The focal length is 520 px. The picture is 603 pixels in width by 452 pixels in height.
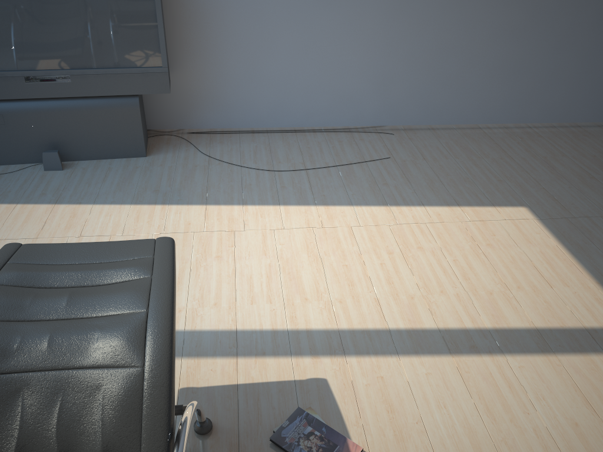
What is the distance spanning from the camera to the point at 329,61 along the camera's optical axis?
4398 mm

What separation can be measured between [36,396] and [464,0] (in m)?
4.19

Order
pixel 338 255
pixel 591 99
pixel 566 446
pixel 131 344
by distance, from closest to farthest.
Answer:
1. pixel 131 344
2. pixel 566 446
3. pixel 338 255
4. pixel 591 99

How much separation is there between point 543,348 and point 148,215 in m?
2.44

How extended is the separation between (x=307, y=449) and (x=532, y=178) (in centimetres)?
297

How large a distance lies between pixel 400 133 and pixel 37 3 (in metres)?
3.00

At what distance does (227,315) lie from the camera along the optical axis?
8.67 ft

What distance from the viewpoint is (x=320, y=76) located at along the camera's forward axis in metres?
4.46

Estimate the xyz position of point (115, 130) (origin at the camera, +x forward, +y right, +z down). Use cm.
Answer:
(400, -143, -73)

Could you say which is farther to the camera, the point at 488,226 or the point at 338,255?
the point at 488,226

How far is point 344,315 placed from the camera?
267 cm

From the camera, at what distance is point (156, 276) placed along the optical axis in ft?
5.75

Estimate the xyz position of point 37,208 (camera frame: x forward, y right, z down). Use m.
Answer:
(3.46, -1.75, -0.12)

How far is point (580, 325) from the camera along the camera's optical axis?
8.73 ft

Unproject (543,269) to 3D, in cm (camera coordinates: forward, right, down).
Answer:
(305, 141, 26)

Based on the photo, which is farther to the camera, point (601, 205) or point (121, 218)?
point (601, 205)

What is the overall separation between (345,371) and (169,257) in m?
0.99

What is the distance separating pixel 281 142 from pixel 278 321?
221cm

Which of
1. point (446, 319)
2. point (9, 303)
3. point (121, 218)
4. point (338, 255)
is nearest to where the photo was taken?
point (9, 303)

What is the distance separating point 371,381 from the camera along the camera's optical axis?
2.31 m

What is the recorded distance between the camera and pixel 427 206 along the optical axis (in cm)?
364

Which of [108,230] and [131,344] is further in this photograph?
[108,230]

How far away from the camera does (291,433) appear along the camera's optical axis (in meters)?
2.04
